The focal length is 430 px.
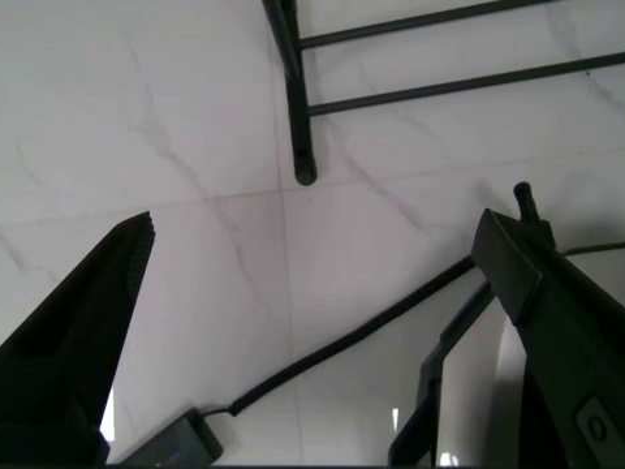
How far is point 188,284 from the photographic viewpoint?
2.603 ft

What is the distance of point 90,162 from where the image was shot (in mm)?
852

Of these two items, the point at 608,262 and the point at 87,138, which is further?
the point at 87,138

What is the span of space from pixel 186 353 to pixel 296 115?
19.16 inches

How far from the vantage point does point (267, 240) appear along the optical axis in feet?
2.596

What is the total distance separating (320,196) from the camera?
2.602 feet

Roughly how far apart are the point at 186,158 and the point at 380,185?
0.383 metres

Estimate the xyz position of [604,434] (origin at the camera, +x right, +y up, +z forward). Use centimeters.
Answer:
(10.6, -7.3, 16.1)

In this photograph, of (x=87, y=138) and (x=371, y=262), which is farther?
(x=87, y=138)

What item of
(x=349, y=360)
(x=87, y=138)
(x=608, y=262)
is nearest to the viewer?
(x=608, y=262)

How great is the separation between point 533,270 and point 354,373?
576 mm

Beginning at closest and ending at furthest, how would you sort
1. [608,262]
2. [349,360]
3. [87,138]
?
1. [608,262]
2. [349,360]
3. [87,138]

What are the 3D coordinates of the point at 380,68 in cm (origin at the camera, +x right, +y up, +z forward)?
(12.8, 31.5, 81.7)

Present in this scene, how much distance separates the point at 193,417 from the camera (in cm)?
72.6

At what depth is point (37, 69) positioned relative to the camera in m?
0.898

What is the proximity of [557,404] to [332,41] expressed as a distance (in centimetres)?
78.7

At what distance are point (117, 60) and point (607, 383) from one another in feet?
3.245

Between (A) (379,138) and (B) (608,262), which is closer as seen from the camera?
(B) (608,262)

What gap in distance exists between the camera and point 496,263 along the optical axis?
0.249m

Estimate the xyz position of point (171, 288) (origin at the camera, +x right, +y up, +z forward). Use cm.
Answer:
(-27.2, -10.5, 79.5)

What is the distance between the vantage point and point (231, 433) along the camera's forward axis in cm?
74.2

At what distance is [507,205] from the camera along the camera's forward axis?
29.74 inches

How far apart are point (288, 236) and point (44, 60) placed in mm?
686
